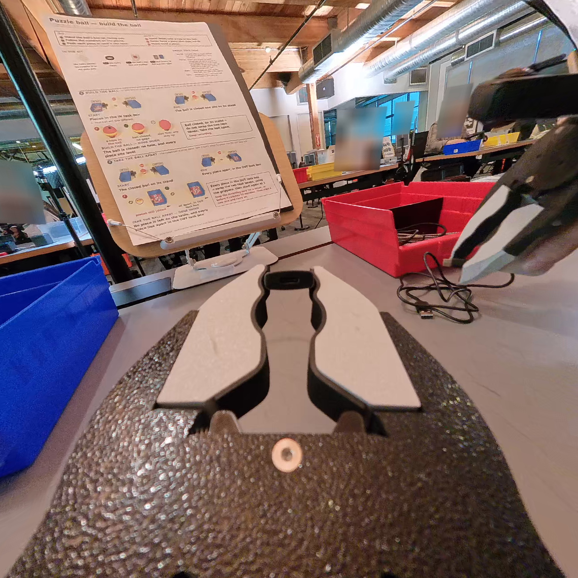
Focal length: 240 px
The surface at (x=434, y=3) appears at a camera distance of 427.7 centimetres.
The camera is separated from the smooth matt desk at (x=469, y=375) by 19.9 centimetres.
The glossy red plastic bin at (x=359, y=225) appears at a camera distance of 42.3 centimetres.
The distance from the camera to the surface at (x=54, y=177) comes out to 119.9 centimetres.
